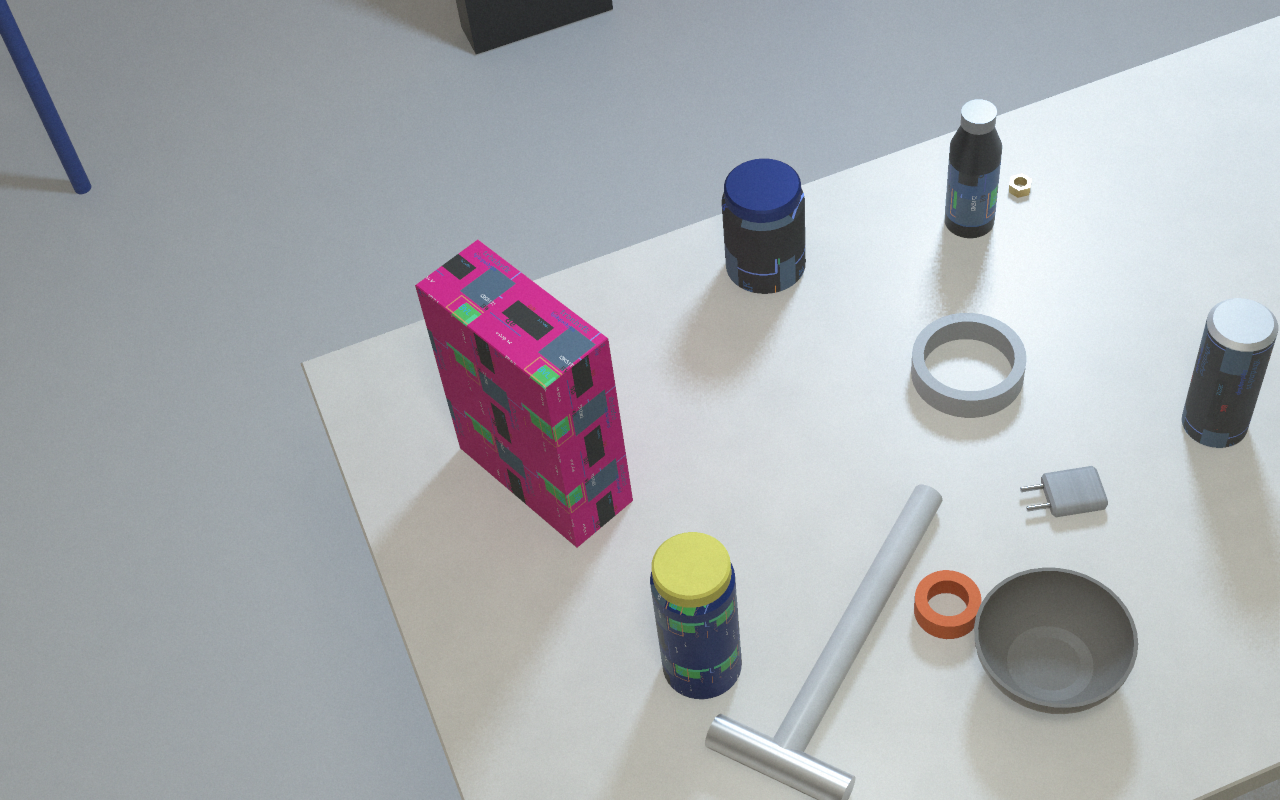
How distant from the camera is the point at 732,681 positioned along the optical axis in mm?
1356

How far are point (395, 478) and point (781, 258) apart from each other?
38.5 centimetres

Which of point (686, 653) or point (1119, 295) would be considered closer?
point (686, 653)

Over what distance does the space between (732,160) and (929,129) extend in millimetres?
316

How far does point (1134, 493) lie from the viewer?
4.739 feet

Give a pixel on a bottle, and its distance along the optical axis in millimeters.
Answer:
(973,172), 1561 millimeters

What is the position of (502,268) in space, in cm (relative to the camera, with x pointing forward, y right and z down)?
(136.4, -10.5, -10.0)

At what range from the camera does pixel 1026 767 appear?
1307 mm

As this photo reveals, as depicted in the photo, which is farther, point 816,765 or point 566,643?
point 566,643

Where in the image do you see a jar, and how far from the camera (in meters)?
(764,226), 1.533 meters

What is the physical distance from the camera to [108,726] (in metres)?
2.297

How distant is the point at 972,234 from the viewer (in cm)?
162.3

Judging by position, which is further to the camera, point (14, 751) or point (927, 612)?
point (14, 751)

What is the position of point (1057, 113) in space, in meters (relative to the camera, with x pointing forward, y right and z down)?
(1.715, 0.400, -0.274)

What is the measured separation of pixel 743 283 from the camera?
1598 millimetres

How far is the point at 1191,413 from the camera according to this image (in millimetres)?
1450

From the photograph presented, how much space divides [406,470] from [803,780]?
17.52 inches

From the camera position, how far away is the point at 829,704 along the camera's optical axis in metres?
1.336

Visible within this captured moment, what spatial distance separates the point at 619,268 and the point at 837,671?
0.471m
